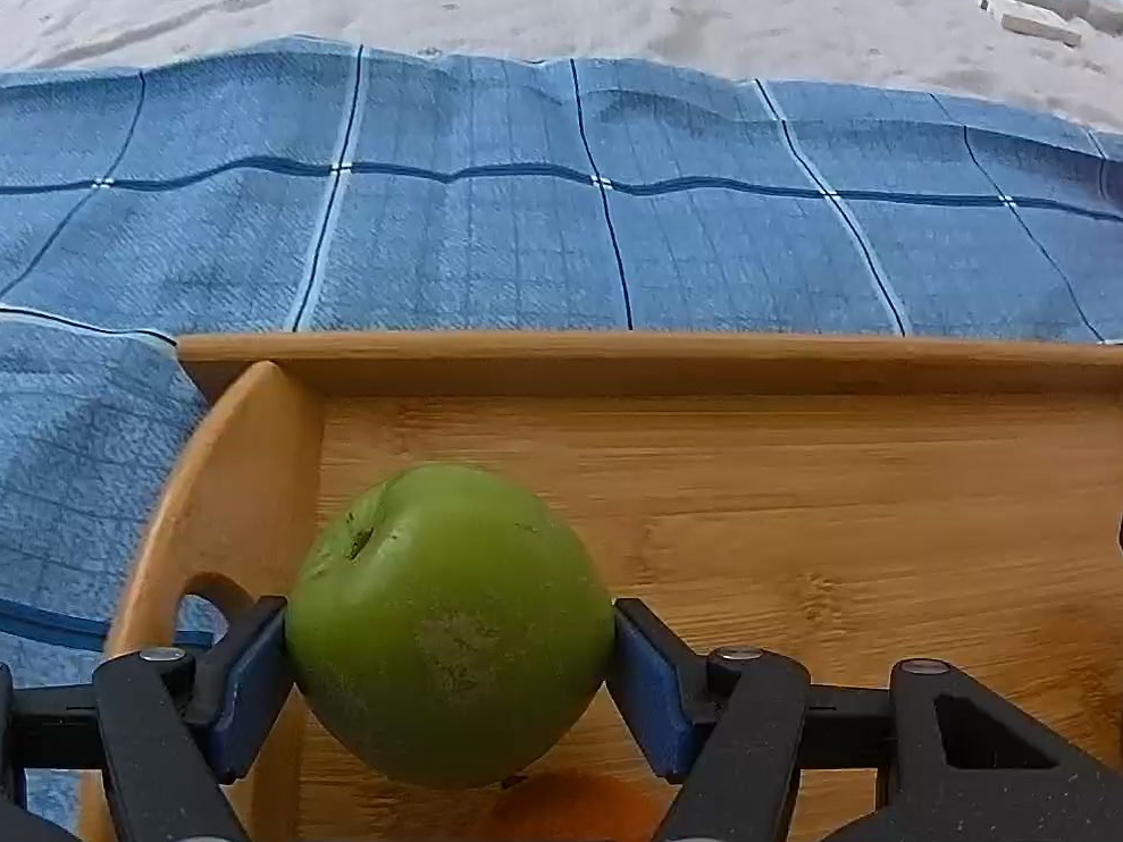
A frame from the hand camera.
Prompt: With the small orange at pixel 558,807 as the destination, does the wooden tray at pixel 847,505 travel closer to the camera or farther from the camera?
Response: Closer.

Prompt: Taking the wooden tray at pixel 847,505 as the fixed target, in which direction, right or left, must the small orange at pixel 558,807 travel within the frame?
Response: Right.

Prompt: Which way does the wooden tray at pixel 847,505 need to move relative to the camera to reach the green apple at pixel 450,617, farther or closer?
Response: Closer.

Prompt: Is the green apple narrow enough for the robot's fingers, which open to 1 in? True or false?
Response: False.

